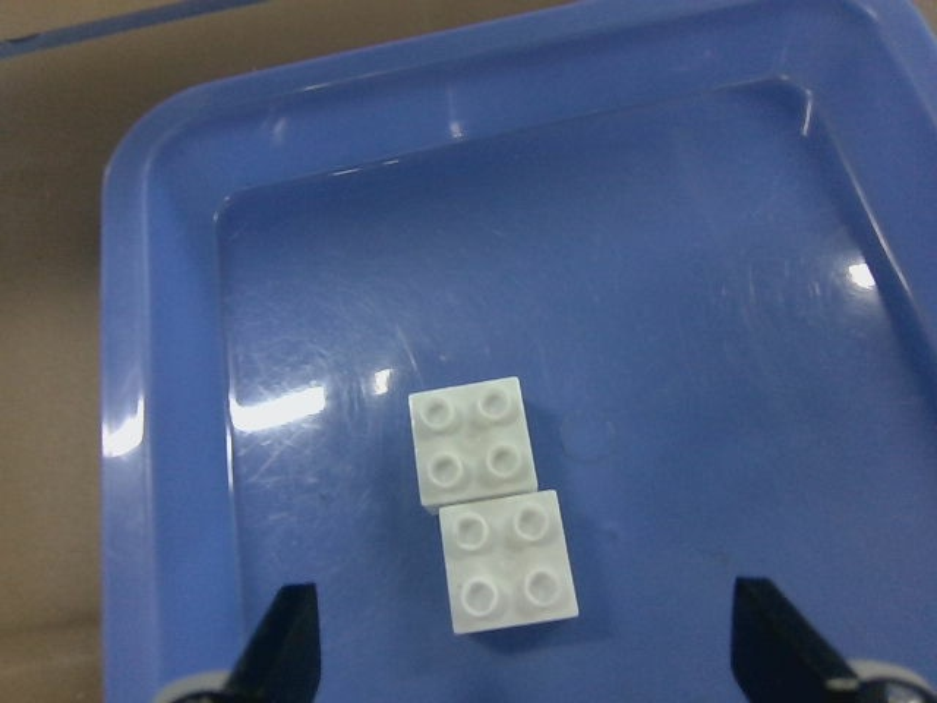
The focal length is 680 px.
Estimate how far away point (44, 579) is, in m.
0.266
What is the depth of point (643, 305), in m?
0.253
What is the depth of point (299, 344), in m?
0.272
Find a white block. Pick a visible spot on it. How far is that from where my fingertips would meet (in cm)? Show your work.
Where the fingertips would meet: pixel (521, 596), depth ≈ 16.0 cm
White block: pixel (508, 577), depth ≈ 21.3 cm
Ahead = object depth − fingertip depth = 21.3 − 16.0 = 5.3 cm
Right of the fingertips ≈ 0.0 cm
Down from the fingertips ≈ 1.3 cm
Total distance = √(ahead² + right² + down²) = √(5.3² + 0.0² + 1.3²) = 5.5 cm
